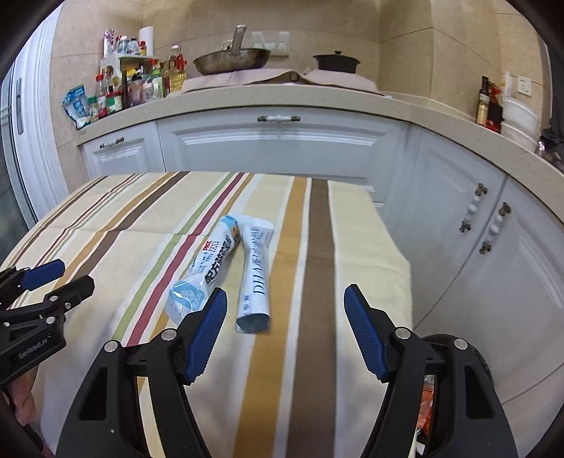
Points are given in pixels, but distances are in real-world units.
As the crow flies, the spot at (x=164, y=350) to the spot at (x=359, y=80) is 33.4 inches.
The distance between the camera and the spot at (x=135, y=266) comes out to 7.8 inches.
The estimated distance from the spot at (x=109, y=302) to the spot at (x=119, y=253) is 3.1 inches.
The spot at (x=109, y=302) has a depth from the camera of 6.2 inches.
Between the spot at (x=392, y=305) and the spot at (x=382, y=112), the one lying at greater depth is the spot at (x=382, y=112).
